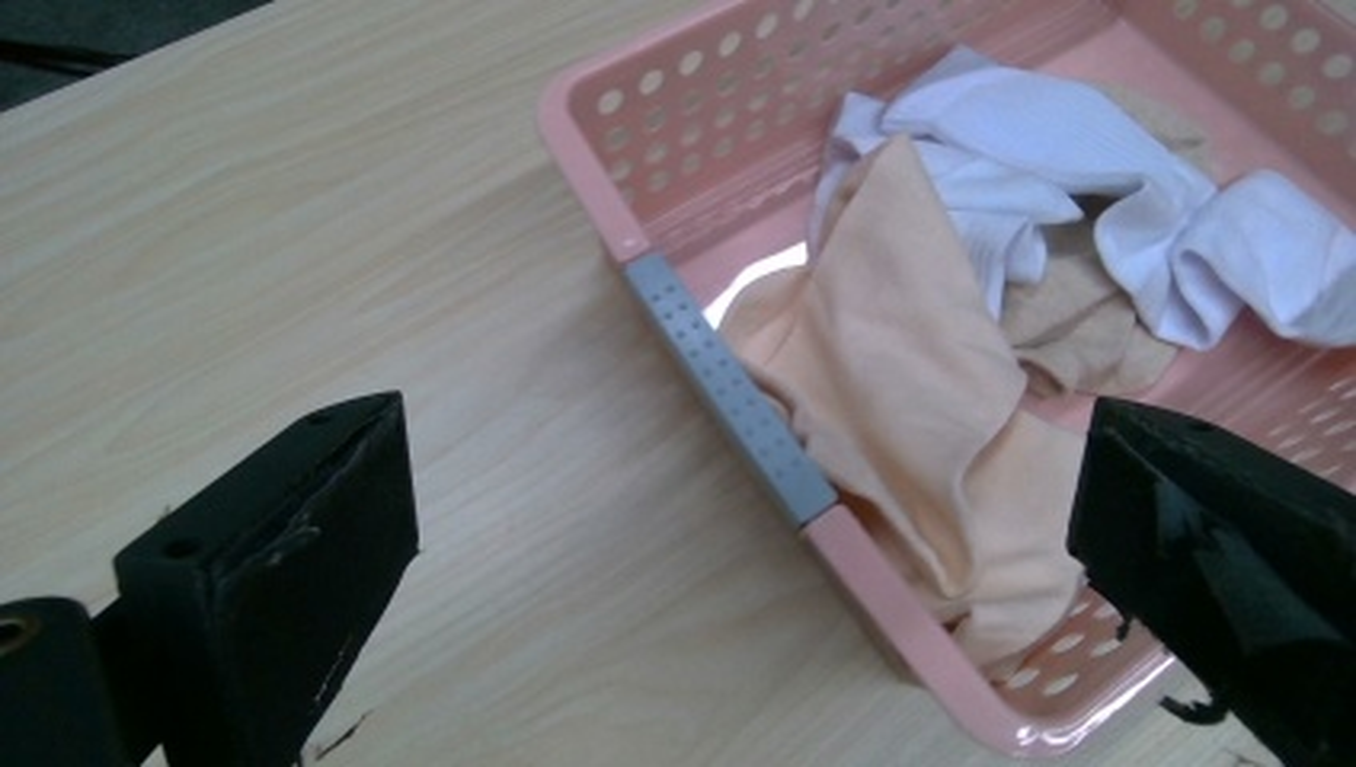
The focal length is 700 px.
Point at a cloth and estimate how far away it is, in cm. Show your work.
Position in the image: (865, 337)
Edges: (824, 247), (1071, 597)
Size in the image = sqrt((1071 - 824)**2 + (597 - 247)**2) = 428 px
Physical size ~ 13.0 cm
Distance from the camera = focal length * physical size / size in the image = 700 * 13.0 / 428 = 21.3 cm
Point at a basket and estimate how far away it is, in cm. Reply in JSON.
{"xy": [685, 119], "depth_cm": 24.3}
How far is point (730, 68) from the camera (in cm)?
23.5
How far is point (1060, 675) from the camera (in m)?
0.159
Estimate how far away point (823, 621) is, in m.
0.226
